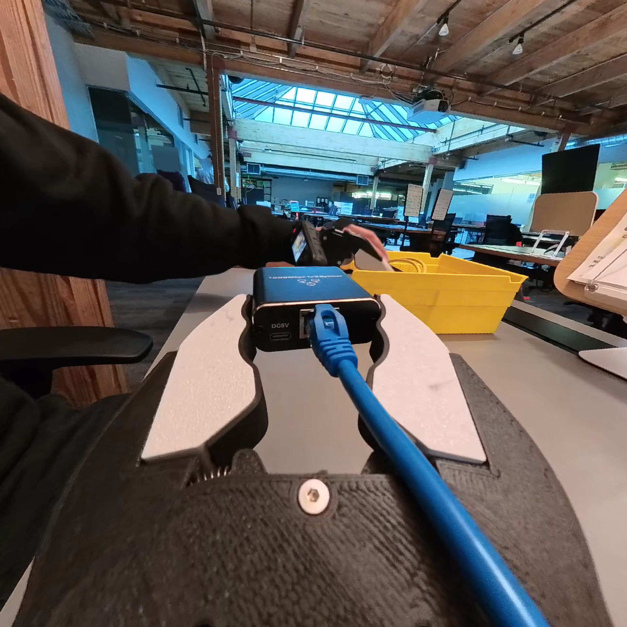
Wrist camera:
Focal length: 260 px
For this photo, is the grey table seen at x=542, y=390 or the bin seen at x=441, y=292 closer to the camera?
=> The grey table.
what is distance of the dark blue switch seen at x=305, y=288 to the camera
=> 12.0 centimetres.
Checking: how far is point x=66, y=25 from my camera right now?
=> 348.3 centimetres.
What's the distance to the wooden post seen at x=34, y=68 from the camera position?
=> 54.6 centimetres.
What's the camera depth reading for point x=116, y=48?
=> 374.6 centimetres.
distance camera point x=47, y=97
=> 58.0 centimetres.
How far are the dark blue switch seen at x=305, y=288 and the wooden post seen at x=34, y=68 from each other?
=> 87.3 centimetres.
